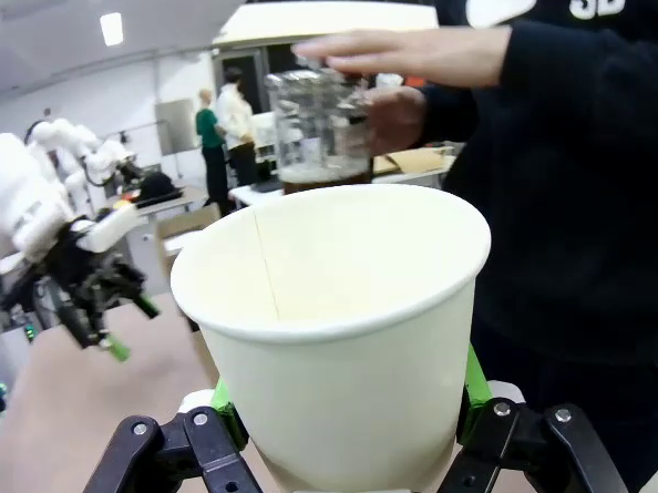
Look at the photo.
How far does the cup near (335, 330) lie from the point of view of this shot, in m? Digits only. 0.068
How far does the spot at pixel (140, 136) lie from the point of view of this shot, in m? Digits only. 5.346
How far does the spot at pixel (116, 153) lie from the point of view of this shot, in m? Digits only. 1.954
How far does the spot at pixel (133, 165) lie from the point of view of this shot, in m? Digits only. 1.988
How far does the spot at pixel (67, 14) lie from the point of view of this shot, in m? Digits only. 2.664
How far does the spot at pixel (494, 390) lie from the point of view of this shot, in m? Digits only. 0.105
